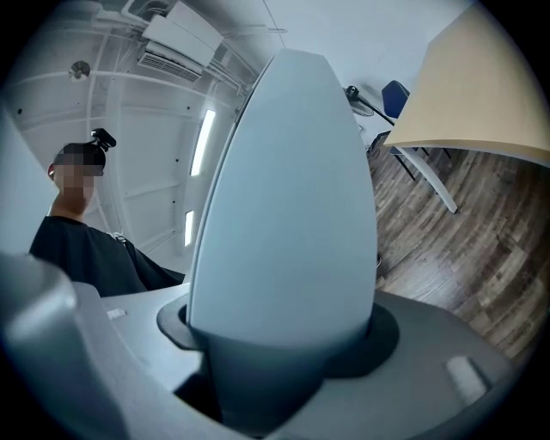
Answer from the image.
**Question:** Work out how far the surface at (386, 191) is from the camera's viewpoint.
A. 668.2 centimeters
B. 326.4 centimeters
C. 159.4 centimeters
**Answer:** C.

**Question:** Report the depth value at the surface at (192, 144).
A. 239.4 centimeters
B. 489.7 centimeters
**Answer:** A.

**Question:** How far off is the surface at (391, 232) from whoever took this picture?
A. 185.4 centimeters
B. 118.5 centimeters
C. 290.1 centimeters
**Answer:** B.

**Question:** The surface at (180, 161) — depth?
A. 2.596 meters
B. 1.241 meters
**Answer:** A.

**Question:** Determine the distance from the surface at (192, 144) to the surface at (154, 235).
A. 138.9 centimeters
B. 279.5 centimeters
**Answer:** B.

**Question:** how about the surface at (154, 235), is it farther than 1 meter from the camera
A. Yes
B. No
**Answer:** A.

